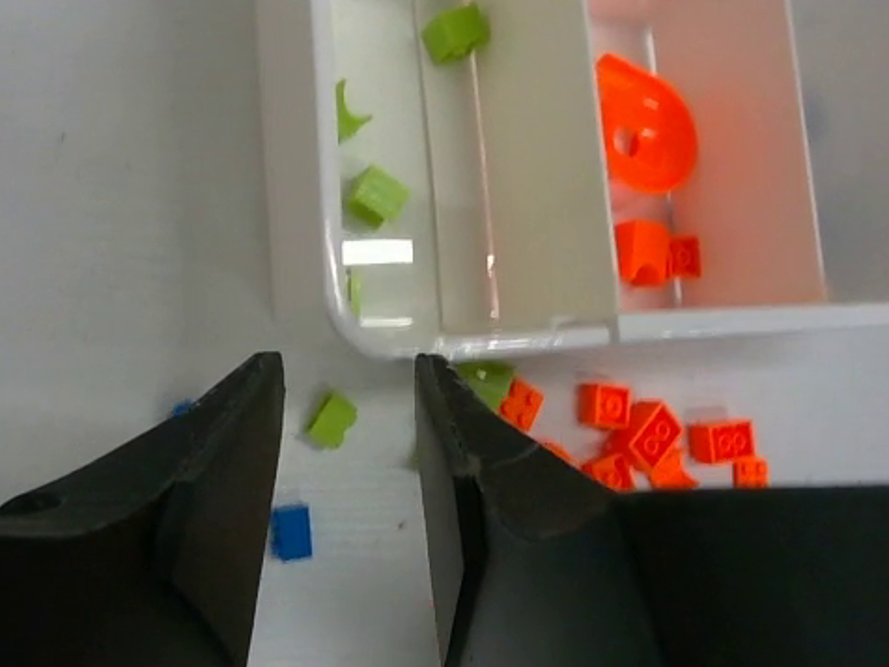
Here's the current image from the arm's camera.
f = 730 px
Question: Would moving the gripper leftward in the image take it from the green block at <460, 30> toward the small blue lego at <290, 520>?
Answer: yes

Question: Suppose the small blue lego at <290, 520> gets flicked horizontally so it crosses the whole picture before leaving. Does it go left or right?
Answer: right

